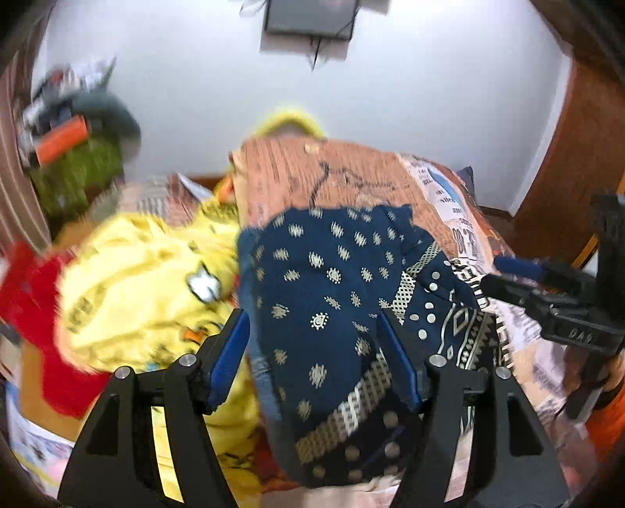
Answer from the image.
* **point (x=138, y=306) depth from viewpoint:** 21.3 centimetres
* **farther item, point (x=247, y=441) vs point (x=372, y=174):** point (x=372, y=174)
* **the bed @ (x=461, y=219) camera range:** 45.5 centimetres
